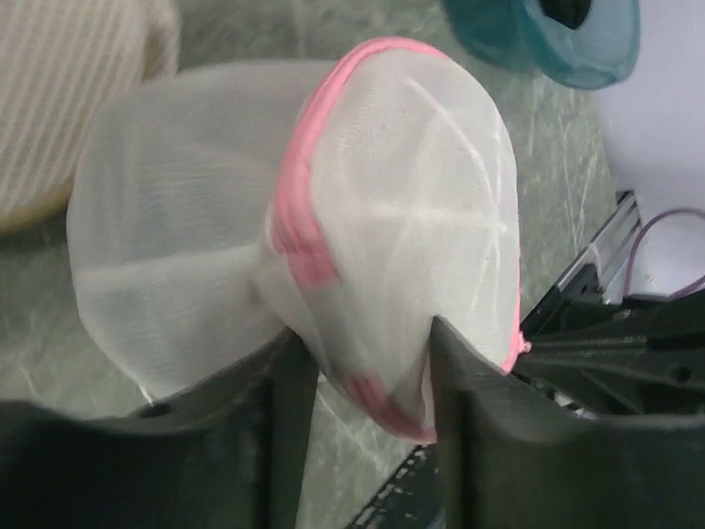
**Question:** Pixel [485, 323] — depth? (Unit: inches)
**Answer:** That's 7 inches.

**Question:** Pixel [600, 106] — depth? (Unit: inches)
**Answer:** That's 25 inches.

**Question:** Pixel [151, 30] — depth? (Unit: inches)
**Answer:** That's 9 inches.

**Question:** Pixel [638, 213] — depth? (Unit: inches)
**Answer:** That's 26 inches.

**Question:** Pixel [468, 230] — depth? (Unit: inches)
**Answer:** That's 6 inches.

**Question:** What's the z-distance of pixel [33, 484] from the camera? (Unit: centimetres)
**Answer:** It's roughly 4 centimetres from the lens.

